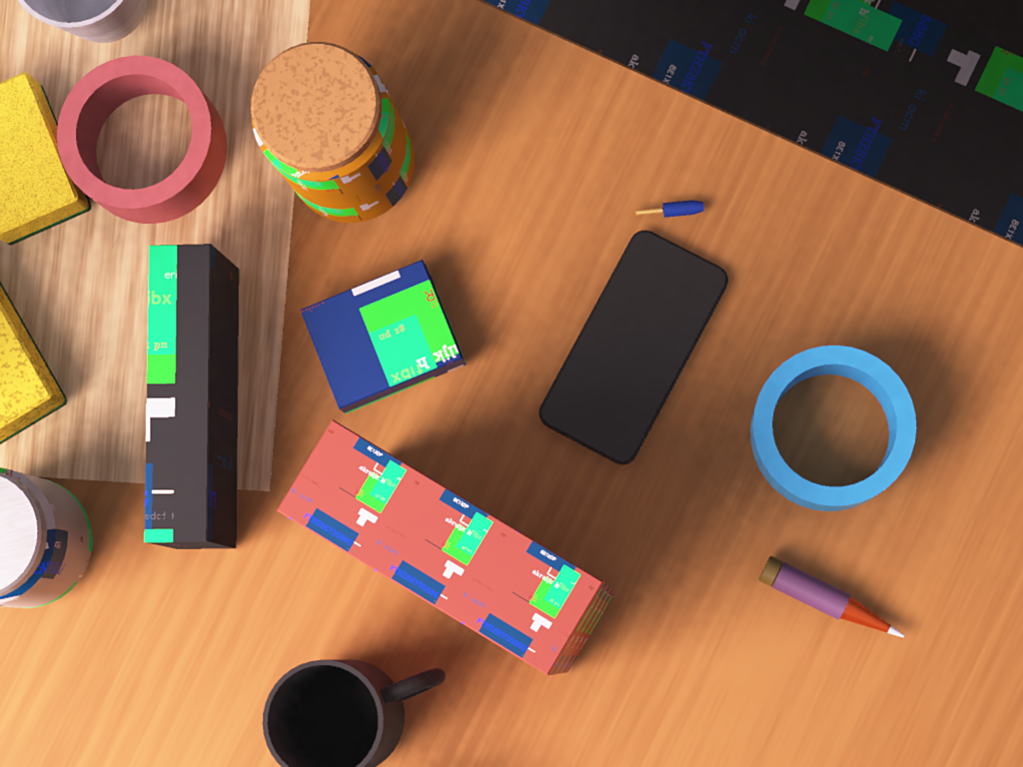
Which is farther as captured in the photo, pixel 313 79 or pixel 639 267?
pixel 639 267

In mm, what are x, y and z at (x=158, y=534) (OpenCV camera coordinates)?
(-214, 92, 1260)

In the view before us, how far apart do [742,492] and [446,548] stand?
0.884ft

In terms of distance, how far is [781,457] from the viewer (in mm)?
1274

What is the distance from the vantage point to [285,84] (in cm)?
122.5

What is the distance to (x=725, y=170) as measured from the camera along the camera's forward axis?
134.9 centimetres

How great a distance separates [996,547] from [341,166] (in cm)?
47.3

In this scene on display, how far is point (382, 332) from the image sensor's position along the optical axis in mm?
1323

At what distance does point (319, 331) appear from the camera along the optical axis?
1326mm

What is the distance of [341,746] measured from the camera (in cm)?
131.6

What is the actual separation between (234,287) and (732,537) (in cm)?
35.9

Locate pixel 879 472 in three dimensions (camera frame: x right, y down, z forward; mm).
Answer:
(225, 55, 1268)

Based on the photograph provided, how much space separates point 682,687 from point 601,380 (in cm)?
20.1

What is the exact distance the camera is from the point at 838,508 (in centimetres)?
129.6

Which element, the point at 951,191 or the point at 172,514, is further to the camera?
the point at 951,191

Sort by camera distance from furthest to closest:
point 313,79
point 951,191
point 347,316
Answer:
1. point 951,191
2. point 347,316
3. point 313,79

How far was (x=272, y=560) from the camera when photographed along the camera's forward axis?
133.9 cm
